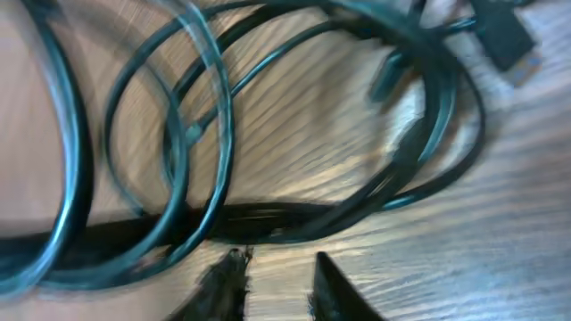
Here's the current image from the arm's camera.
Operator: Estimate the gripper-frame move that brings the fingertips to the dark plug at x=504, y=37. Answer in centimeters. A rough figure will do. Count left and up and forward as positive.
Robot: [-10, 7, 6]
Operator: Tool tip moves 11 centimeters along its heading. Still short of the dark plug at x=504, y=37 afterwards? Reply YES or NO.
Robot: NO.
